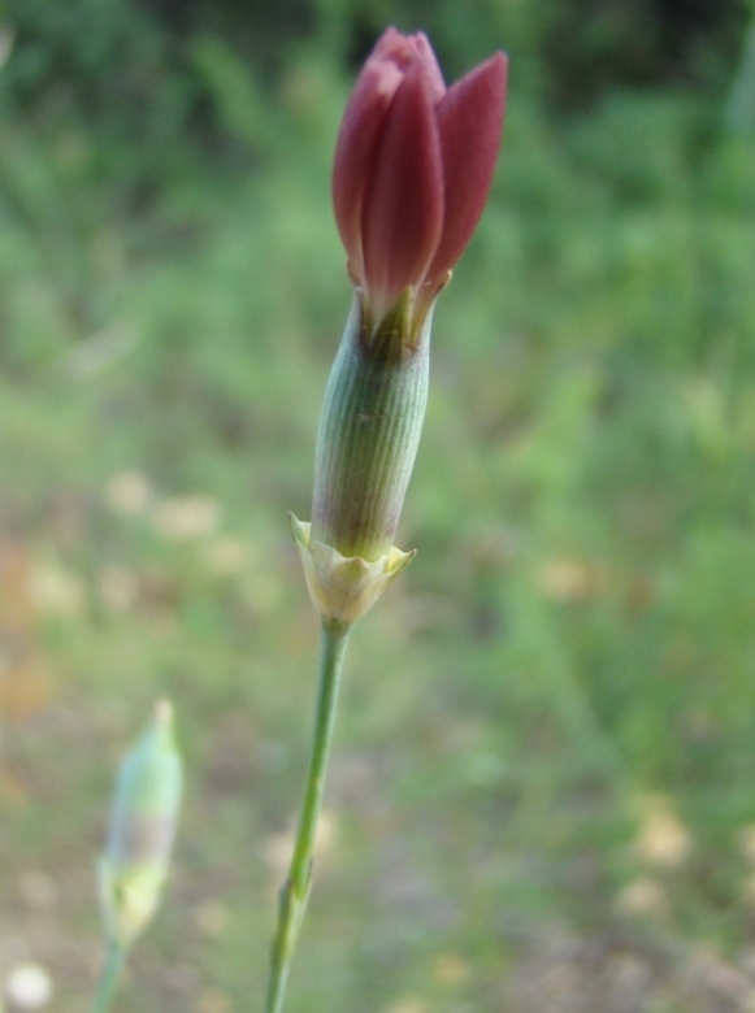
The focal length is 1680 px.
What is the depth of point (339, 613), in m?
0.078
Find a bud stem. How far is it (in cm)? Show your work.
Position in the image: (308, 818)
Opposite edges: (273, 1009), (335, 624)
Size in the image = sqrt((335 - 273)^2 + (1009 - 624)^2) = 390 px
Real size ≈ 1.8 cm
Depth = focal length * real size / size in the image = 1680 * 1.8 / 390 = 7.8 cm
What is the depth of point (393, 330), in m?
0.075
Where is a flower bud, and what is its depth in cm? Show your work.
Position in the image: (413, 169)
Opposite edges: (377, 322), (426, 39)
Size in the image = sqrt((426 - 377)^2 + (322 - 39)^2) = 287 px
Real size ≈ 1.2 cm
Depth = focal length * real size / size in the image = 1680 * 1.2 / 287 = 7.0 cm
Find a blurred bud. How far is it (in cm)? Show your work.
Position in the image: (140, 830)
Opposite edges: (122, 947), (164, 700)
Size in the image = sqrt((164 - 122)^2 + (947 - 700)^2) = 251 px
Real size ≈ 1.5 cm
Depth = focal length * real size / size in the image = 1680 * 1.5 / 251 = 10.0 cm
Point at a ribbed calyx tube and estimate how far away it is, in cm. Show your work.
Position in the image: (369, 431)
Opposite edges: (348, 556), (408, 294)
Size in the image = sqrt((408 - 348)^2 + (556 - 294)^2) = 269 px
Real size ≈ 1.2 cm
Depth = focal length * real size / size in the image = 1680 * 1.2 / 269 = 7.5 cm
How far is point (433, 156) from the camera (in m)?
0.071
